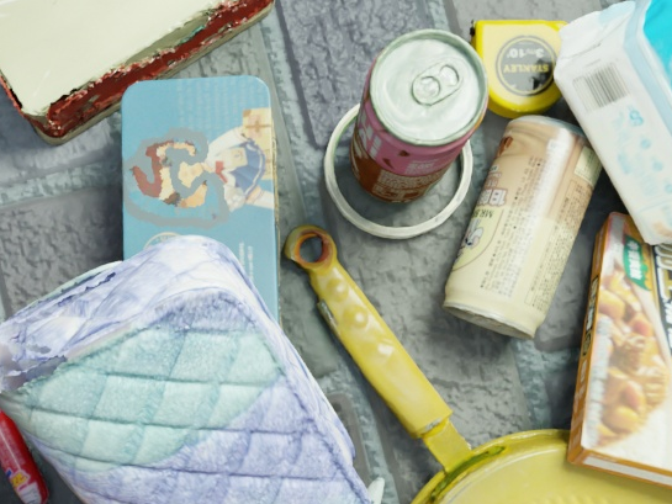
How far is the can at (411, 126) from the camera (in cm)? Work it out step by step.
Endpoints: (417, 30), (416, 199)
True size ≈ 8.8 cm
Size in the image = √((417 − 416)² + (199 − 30)²) = 169 px
Focal length ≈ 1130 px
Depth = focal length × true size ÷ size in the image = 1130 × 8.8 ÷ 169 = 58.8 cm
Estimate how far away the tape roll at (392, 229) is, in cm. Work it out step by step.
Endpoints: (325, 148), (467, 195)
True size ≈ 8.8 cm
Size in the image = √((467 − 325)² + (195 − 148)²) = 150 px
Depth = focal length × true size ÷ size in the image = 1130 × 8.8 ÷ 150 = 66.3 cm
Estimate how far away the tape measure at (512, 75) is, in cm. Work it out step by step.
Endpoints: (516, 19), (516, 118)
True size ≈ 5.7 cm
Size in the image = 118 − 19 = 99 px
Depth = focal length × true size ÷ size in the image = 1130 × 5.7 ÷ 99 = 65.1 cm
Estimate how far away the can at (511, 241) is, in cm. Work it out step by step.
Endpoints: (564, 122), (485, 328)
True size ≈ 12.5 cm
Size in the image = √((564 − 485)² + (328 − 122)²) = 221 px
Depth = focal length × true size ÷ size in the image = 1130 × 12.5 ÷ 221 = 63.9 cm
